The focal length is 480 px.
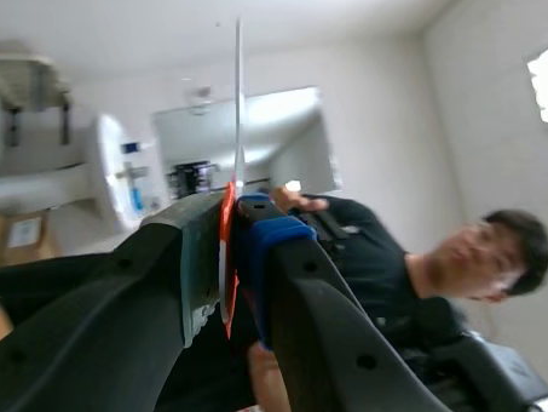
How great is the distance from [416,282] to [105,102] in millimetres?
1914

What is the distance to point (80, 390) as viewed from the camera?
6.3 centimetres

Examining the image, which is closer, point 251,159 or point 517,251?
point 517,251

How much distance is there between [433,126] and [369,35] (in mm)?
593

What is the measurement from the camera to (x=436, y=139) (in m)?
2.536

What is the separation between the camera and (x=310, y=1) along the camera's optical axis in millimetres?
1973

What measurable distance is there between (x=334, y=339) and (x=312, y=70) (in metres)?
2.525

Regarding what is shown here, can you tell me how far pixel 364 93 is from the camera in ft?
8.217

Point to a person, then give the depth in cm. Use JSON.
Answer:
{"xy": [461, 263], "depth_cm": 95.0}

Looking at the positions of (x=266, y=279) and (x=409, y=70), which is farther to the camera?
(x=409, y=70)

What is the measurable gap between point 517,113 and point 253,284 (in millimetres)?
2145

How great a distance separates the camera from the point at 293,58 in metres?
2.468

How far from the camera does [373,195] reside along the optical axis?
2.498 meters

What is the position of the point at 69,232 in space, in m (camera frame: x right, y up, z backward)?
(-0.980, -0.124, -2.266)

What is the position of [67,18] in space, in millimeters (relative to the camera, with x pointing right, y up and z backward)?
(-776, 701, -1751)

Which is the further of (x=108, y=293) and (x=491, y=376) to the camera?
(x=491, y=376)

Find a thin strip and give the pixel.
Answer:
(240,104)

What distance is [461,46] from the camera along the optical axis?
2210 mm

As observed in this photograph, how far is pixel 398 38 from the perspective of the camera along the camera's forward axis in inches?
99.12
